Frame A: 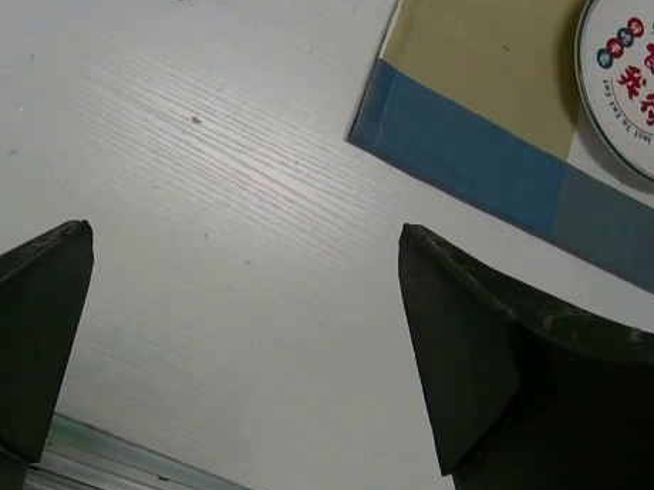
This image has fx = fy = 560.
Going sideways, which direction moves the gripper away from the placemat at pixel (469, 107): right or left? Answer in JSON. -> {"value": "left"}
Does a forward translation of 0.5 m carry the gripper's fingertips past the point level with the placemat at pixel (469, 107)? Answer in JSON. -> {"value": true}
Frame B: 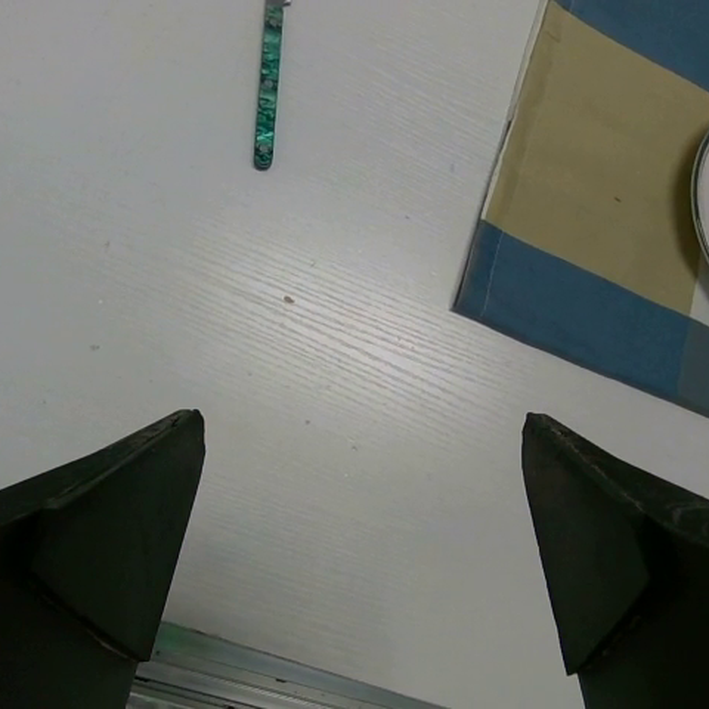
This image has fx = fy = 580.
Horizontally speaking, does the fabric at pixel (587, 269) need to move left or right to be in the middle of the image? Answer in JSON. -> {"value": "left"}
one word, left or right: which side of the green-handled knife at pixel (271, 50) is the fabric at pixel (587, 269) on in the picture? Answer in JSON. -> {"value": "right"}
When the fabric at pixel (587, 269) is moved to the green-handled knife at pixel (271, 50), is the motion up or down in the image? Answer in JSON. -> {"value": "up"}
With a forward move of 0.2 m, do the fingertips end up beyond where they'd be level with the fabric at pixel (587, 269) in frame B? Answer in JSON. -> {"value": false}
